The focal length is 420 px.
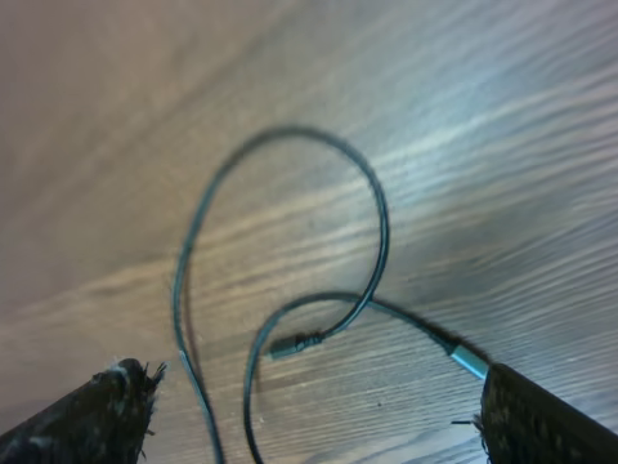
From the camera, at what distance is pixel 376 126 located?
24.2 cm

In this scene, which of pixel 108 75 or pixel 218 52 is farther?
pixel 108 75

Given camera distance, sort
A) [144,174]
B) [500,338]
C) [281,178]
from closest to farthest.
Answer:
[500,338]
[281,178]
[144,174]

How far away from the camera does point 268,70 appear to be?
261 mm

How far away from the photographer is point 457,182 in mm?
230

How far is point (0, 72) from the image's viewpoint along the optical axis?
1.097 feet

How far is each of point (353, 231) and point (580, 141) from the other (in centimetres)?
12.9

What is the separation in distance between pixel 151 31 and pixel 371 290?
22.7cm

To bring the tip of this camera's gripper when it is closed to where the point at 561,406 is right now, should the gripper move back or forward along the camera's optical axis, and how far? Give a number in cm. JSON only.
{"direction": "back", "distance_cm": 2.5}

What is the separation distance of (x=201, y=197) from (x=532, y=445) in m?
0.25

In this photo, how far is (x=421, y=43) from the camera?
0.23 metres

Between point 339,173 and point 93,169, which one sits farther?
point 93,169

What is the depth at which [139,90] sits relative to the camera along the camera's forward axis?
293 mm

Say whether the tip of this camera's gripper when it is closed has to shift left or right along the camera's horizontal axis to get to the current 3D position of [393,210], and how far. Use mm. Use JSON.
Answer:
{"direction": "right", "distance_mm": 47}

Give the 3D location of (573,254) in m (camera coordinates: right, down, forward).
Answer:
(0.140, 0.012, 0.215)

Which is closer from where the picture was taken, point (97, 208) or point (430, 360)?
point (430, 360)

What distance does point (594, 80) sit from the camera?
0.20 metres

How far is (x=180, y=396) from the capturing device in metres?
0.31

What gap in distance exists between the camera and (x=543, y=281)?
0.724ft

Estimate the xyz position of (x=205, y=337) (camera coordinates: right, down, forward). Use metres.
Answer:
(-0.072, 0.073, 0.295)

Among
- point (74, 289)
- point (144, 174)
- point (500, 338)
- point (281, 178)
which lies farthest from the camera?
point (74, 289)

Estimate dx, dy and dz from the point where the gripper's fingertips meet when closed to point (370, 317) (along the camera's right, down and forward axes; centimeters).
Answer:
(3.5, 1.8, 16.0)

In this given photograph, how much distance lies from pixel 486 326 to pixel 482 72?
0.14 metres

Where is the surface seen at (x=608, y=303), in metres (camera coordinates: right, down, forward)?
(0.156, 0.037, 0.212)

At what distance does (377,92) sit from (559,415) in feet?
0.67

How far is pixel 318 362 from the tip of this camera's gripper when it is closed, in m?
0.18
